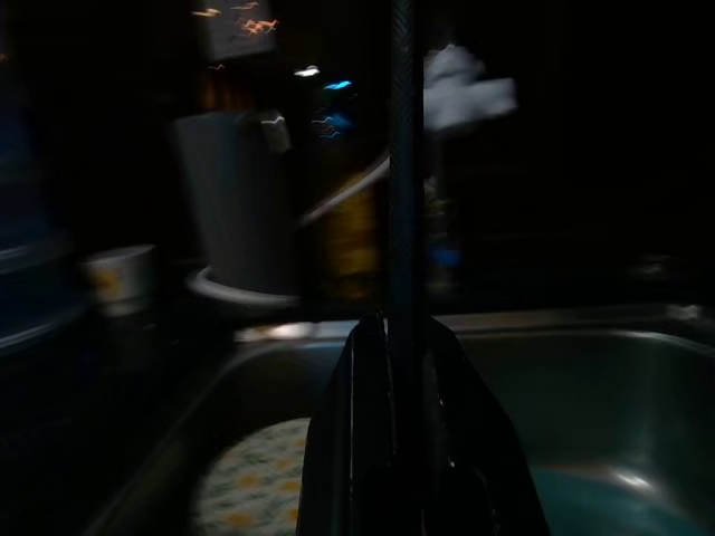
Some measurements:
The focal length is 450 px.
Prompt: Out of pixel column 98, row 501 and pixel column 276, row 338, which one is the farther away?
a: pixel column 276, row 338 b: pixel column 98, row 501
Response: a

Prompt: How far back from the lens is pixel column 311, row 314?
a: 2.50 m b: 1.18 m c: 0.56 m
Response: c

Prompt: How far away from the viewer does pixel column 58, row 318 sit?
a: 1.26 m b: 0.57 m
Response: b

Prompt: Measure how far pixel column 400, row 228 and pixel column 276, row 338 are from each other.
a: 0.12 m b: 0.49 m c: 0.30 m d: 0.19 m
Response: b

